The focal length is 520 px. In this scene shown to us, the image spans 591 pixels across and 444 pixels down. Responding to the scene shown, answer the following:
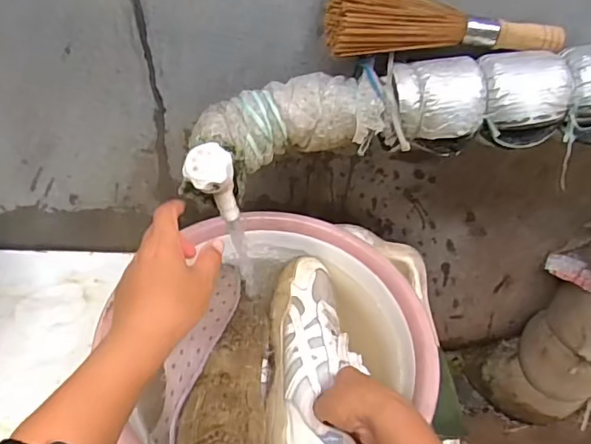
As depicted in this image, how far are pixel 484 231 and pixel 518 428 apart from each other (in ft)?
1.665

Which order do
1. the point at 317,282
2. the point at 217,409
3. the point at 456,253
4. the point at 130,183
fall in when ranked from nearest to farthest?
1. the point at 217,409
2. the point at 317,282
3. the point at 130,183
4. the point at 456,253

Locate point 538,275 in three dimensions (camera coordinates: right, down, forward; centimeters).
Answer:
(42.9, 9.4, 92.0)

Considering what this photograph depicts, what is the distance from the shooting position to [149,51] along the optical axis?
567 millimetres

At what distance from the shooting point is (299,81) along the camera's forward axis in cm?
52.9

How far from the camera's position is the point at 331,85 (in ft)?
1.730

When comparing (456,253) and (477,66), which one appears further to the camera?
(456,253)

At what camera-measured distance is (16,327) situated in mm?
725

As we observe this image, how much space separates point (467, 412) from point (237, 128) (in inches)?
35.09

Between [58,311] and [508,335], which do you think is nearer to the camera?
[58,311]

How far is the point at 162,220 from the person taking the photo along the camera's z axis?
1.503 ft

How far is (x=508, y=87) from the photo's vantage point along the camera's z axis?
0.509 meters

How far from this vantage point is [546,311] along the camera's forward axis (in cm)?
96.2

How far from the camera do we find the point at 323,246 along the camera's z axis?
67.3cm

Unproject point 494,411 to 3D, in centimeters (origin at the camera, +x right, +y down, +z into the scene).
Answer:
(41.8, 39.9, 110.7)

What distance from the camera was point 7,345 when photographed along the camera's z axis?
70.6 cm

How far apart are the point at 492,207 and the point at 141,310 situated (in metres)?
0.581

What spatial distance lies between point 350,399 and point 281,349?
5.48 inches

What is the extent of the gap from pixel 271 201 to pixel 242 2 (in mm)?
303

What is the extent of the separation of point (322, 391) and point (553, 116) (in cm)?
35.4

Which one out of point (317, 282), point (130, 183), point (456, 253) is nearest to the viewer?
point (317, 282)

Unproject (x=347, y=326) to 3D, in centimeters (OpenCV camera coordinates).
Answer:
(6.6, 13.3, 66.9)
